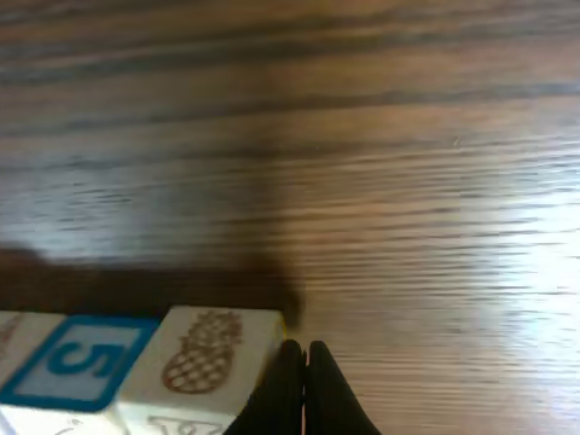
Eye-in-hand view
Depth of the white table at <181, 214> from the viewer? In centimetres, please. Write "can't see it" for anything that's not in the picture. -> can't see it
Where along the depth axis is the point at <207, 361>, counting from the camera? In centimetres, please. -> 8.9 centimeters, roughly.
How far does the camera sit from the pineapple block at <209, 351>? In centimetres, please. Write "can't see it" for anything that's not in the picture. -> 9.2 centimeters or so.
What's the depth to the point at <199, 359>? In centimetres, please. -> The depth is 9.0 centimeters.
